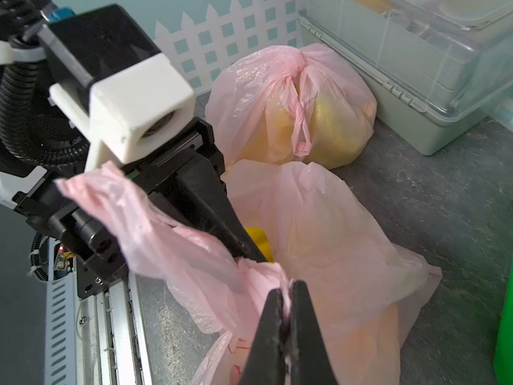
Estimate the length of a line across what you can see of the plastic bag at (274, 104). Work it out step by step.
Real size: about 29.1 cm
Edge pixels: (207, 104), (376, 106)
Size in the image = sqrt((376 - 207)^2 + (106 - 104)^2) = 169 px
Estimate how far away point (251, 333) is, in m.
0.107
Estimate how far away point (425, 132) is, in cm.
46.8
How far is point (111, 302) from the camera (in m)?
0.405
